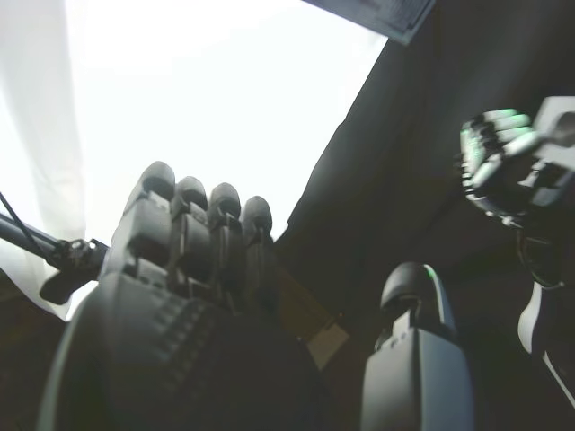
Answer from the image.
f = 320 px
### Checking: how far is the surface at (x=104, y=153) from my camera right now?
I'd estimate 249 mm.

### What depth does the camera see the surface at (x=89, y=62) at?
Estimated at 190 mm.

### The surface at (x=106, y=129) is how far from the camera?
It's 234 mm away.

### Compute the depth of the surface at (x=103, y=60) in camera coordinates.
Depth: 195 mm.

### What's the camera depth reading for the surface at (x=102, y=89)?
Close to 209 mm.

